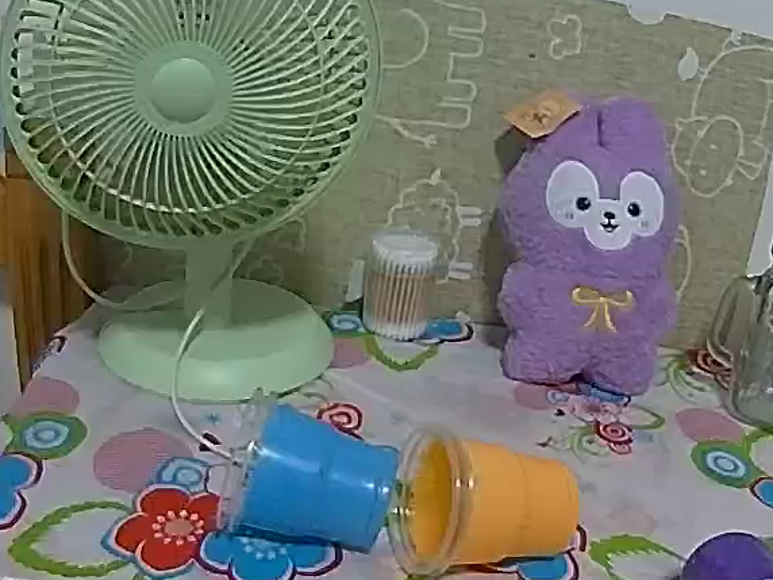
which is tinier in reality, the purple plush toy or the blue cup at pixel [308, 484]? blue cup
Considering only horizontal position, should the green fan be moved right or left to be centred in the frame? right
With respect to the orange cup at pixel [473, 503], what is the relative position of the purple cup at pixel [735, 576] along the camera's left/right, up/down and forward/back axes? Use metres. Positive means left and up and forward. -0.118, -0.030, -0.043
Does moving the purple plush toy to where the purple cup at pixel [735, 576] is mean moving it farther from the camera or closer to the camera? closer
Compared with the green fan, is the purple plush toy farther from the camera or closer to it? farther
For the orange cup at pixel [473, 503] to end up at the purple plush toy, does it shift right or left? right
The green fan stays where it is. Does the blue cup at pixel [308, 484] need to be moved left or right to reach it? left
